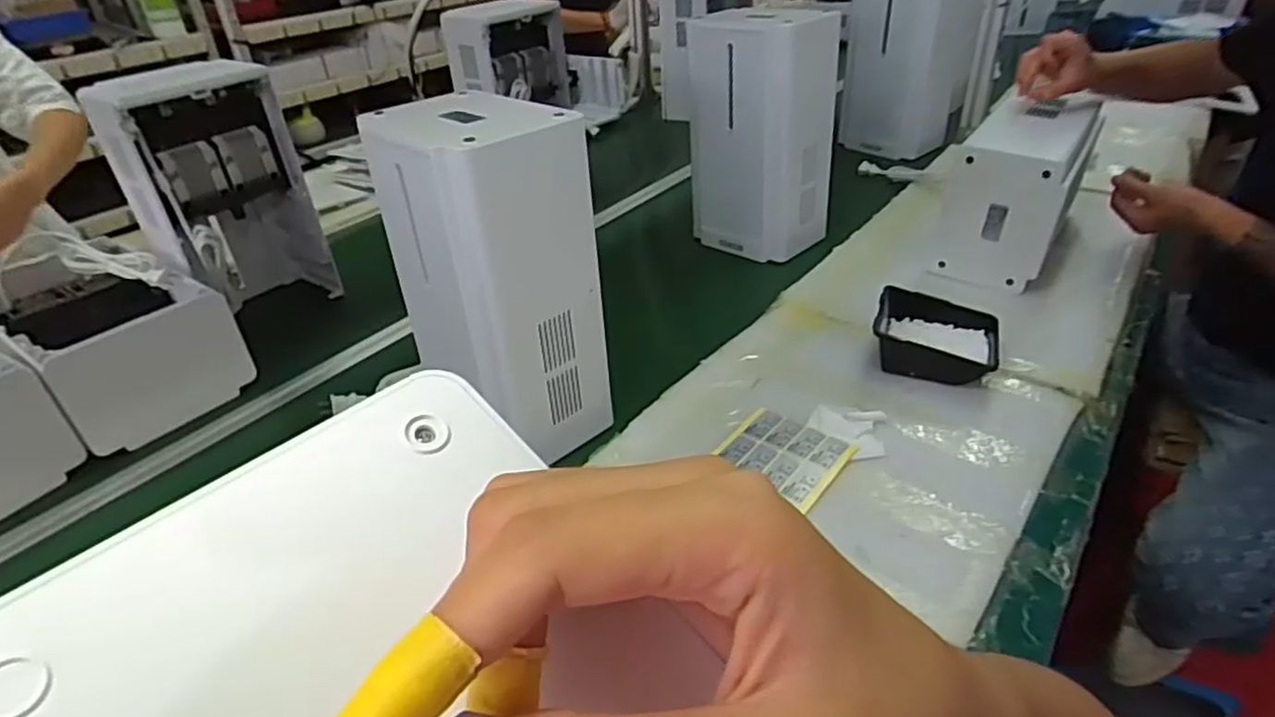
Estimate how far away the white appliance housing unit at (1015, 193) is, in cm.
106.1
